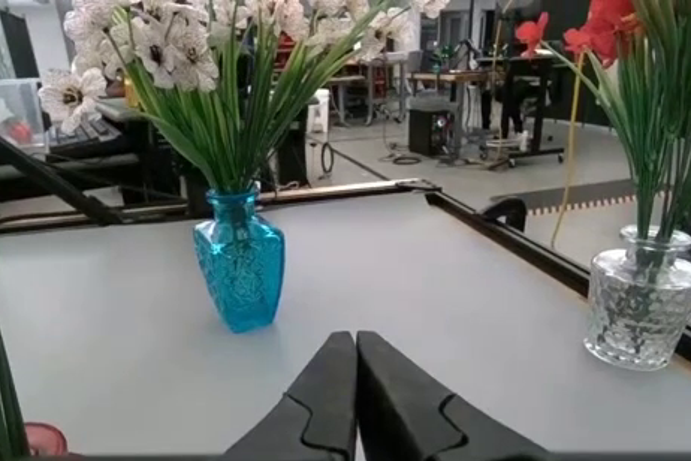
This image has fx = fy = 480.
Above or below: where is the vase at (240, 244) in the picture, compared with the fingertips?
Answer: above
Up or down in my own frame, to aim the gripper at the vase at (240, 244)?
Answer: down
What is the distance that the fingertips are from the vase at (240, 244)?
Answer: ~12.7 in
